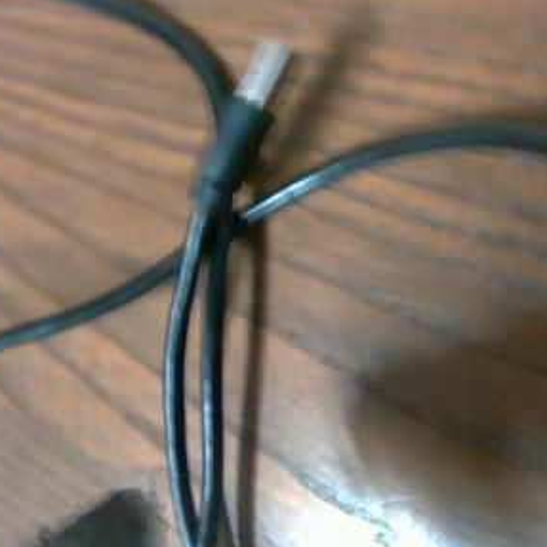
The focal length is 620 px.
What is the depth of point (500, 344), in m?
0.111
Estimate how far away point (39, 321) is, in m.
0.171
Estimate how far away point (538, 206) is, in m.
0.109
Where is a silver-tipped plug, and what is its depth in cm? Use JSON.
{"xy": [262, 81], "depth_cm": 13.5}
